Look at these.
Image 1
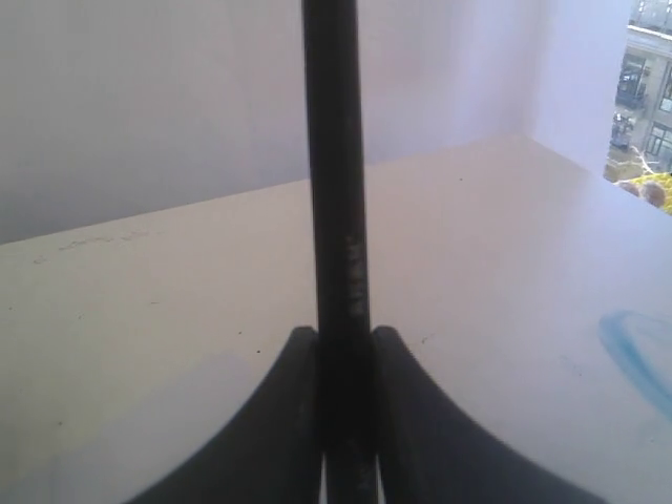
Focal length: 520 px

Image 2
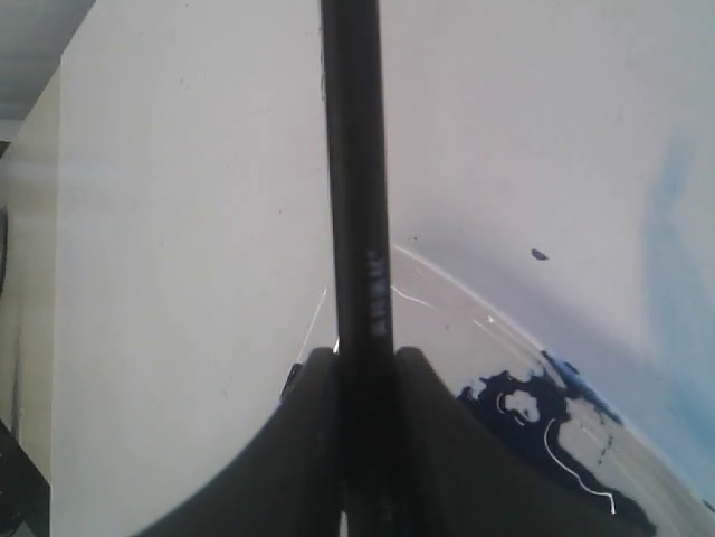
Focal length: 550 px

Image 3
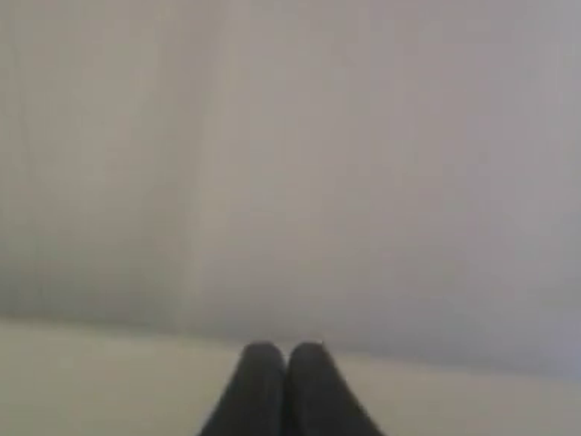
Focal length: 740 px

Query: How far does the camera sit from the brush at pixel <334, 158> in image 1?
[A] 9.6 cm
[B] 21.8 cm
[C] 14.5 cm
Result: [A] 9.6 cm
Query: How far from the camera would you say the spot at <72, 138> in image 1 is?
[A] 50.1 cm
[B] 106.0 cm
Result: [A] 50.1 cm
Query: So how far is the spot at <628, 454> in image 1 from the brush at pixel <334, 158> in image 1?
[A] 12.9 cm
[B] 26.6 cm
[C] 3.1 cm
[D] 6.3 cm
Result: [B] 26.6 cm
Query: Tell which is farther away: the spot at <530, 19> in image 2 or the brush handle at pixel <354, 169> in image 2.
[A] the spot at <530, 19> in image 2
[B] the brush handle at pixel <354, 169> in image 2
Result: [A] the spot at <530, 19> in image 2
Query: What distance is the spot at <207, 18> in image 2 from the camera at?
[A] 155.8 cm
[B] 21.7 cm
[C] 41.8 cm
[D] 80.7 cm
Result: [C] 41.8 cm
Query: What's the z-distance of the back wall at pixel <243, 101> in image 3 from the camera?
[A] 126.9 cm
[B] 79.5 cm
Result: [B] 79.5 cm
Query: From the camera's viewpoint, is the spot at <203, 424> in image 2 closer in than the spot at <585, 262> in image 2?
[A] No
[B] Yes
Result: [A] No
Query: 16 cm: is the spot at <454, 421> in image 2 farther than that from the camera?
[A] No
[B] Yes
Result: [A] No
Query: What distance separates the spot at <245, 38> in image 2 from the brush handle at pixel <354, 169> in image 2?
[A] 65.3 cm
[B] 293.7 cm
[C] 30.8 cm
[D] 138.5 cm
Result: [C] 30.8 cm
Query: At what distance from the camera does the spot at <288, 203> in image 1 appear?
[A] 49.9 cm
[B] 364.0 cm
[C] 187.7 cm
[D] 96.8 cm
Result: [A] 49.9 cm
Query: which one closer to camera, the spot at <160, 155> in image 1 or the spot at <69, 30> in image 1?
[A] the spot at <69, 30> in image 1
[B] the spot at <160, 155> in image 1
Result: [A] the spot at <69, 30> in image 1
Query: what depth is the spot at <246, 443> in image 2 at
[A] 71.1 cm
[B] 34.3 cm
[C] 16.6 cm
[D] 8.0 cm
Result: [B] 34.3 cm
